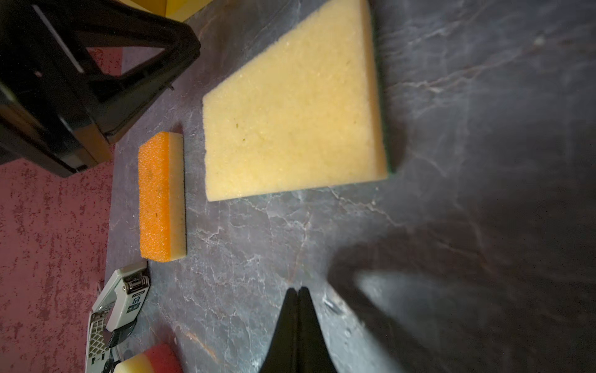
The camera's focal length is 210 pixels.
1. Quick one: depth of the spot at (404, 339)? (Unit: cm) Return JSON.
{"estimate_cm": 8.4}
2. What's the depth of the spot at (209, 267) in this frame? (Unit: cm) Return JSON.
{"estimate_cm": 17.9}
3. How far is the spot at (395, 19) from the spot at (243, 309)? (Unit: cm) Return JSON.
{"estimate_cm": 17.8}
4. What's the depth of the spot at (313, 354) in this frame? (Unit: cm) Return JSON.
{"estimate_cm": 6.1}
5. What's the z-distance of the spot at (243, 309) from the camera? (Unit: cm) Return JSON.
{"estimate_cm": 14.8}
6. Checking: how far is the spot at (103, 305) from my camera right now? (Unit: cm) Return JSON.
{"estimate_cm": 30.4}
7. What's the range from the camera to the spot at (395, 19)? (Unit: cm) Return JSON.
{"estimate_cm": 8.9}
